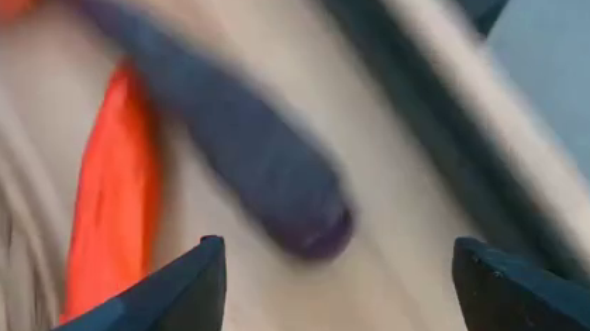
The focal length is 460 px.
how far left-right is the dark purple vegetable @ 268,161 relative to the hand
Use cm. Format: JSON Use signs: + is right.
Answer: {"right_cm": -2.3}
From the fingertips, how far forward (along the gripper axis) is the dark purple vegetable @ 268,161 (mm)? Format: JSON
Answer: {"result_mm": 53}
